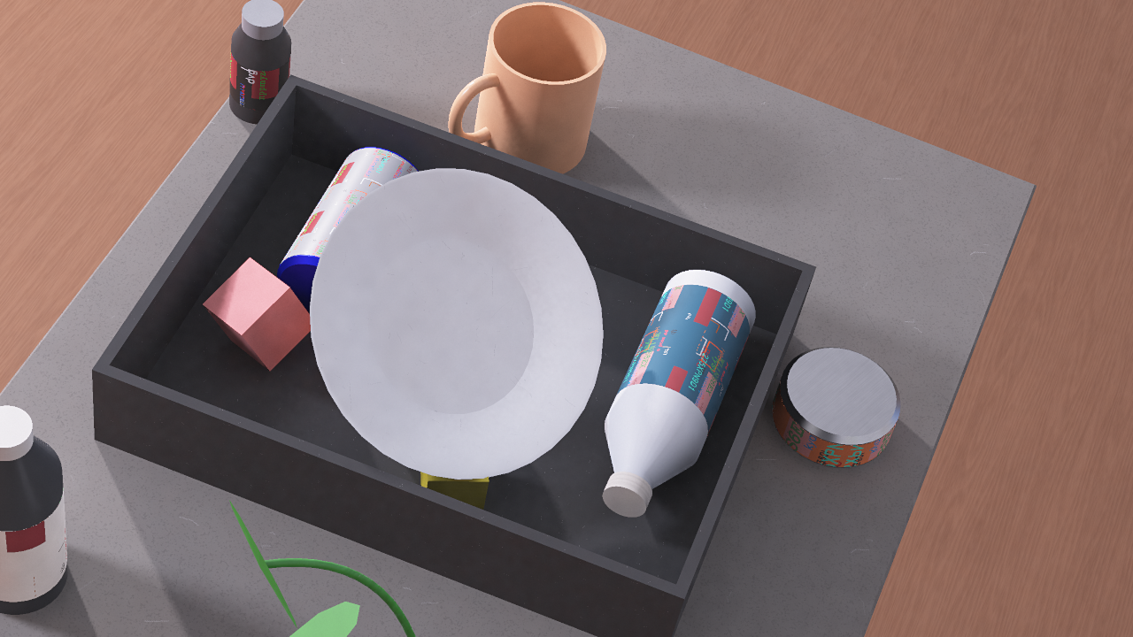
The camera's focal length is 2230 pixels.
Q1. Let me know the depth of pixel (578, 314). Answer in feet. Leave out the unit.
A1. 4.9

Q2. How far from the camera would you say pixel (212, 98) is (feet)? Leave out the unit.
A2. 9.3

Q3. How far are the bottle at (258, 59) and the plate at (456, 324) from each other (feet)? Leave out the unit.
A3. 0.9

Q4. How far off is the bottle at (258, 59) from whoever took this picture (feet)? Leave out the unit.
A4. 5.3

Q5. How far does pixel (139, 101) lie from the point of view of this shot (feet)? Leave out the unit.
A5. 9.2

